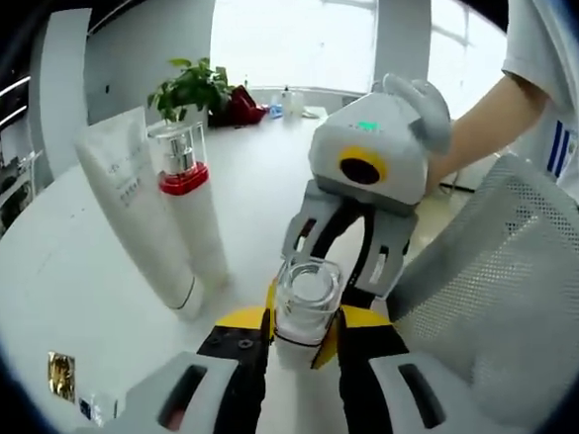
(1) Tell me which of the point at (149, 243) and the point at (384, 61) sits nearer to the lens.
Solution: point at (149, 243)
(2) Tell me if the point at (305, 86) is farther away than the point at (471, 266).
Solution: Yep
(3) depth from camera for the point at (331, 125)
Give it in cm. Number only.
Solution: 9.8
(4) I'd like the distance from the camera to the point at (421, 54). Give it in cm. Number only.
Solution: 146.2
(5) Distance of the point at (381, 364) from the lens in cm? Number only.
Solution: 5.3
